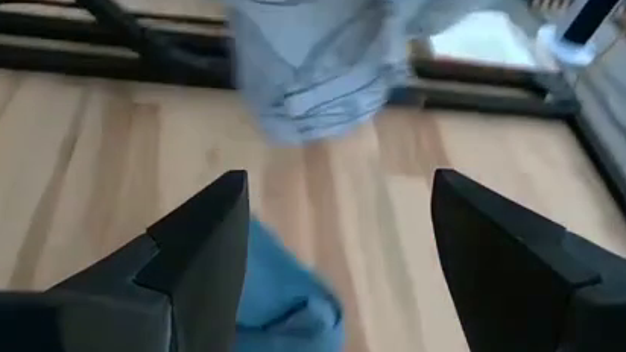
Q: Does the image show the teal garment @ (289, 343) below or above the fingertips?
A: below
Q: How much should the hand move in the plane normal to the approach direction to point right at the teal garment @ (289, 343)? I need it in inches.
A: 0.4 in left, then 8.7 in down
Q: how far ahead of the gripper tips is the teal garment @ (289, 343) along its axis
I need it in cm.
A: roughly 16.8 cm
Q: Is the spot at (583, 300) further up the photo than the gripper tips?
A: no
